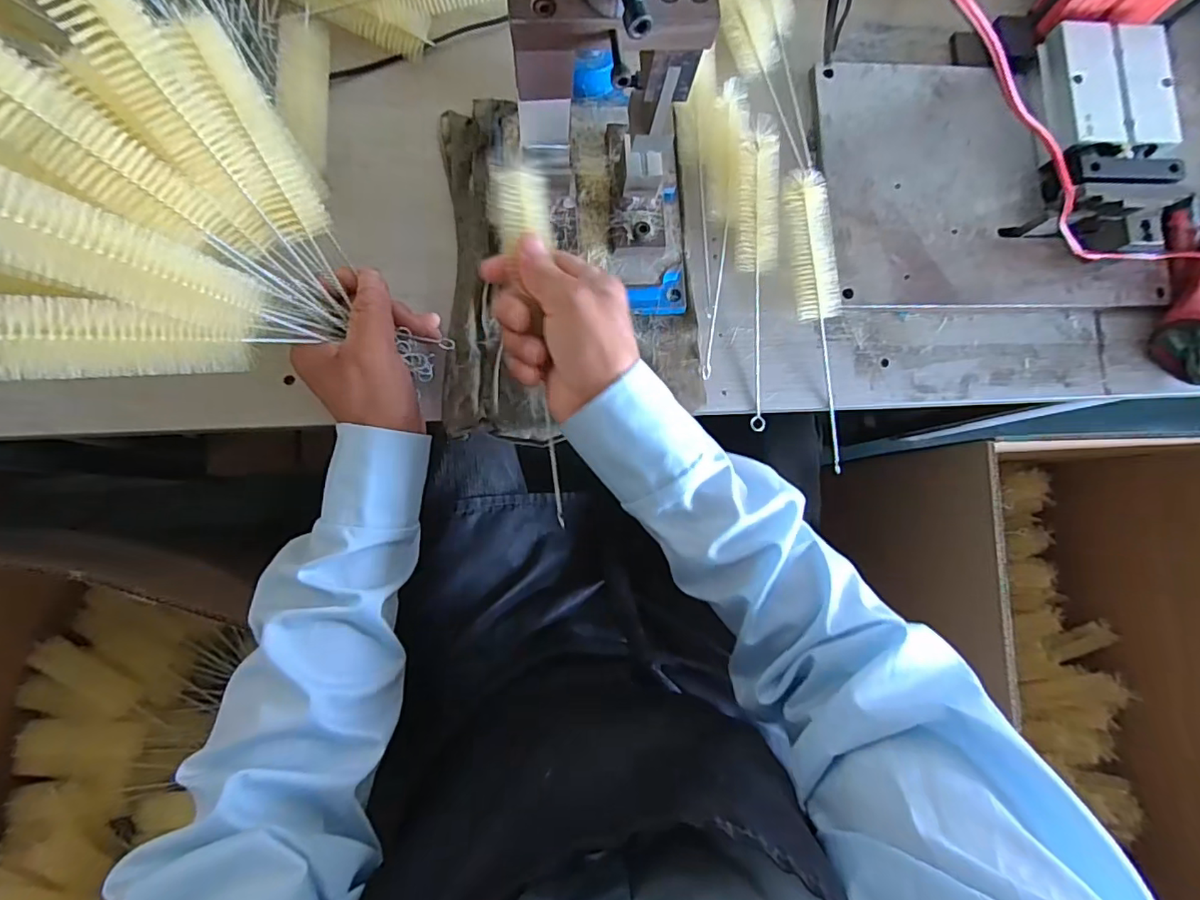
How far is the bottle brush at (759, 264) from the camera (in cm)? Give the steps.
Edges: (767, 117), (761, 432)
Real size parallel to the image plane ≈ 25.4 cm
Size in the image = sqrt((767 - 761)^2 + (432 - 117)^2) = 315 px
Focal length ≈ 550 px
Distance from the camera = focal length * real size / size in the image = 550 * 25.4 / 315 = 44.3 cm
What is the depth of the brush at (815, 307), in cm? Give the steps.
Edges: (801, 166), (839, 473)
Real size parallel to the image plane ≈ 25.2 cm
Size in the image = sqrt((839 - 801)^2 + (473 - 166)^2) = 309 px
Distance from the camera = focal length * real size / size in the image = 550 * 25.2 / 309 = 44.9 cm
